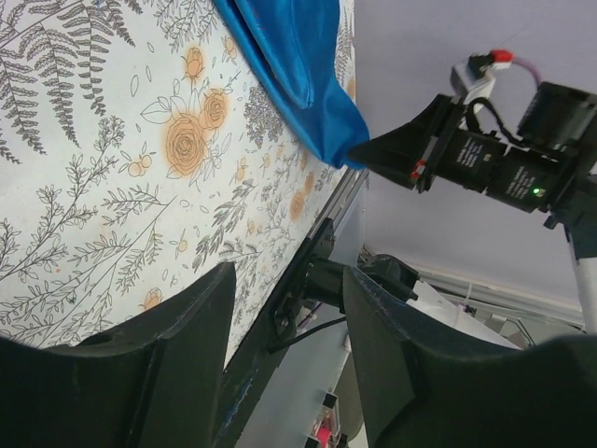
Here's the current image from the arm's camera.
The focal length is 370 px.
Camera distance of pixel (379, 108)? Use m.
Depth: 0.619 m.
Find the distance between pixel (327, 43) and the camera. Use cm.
The depth is 42.3 cm.
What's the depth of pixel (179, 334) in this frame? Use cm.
About 7.7 cm from the camera.
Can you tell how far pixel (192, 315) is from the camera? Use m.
About 0.090 m from the camera.
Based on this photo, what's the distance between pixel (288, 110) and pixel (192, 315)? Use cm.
I'd say 31.1 cm.
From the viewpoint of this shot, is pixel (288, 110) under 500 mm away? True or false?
true
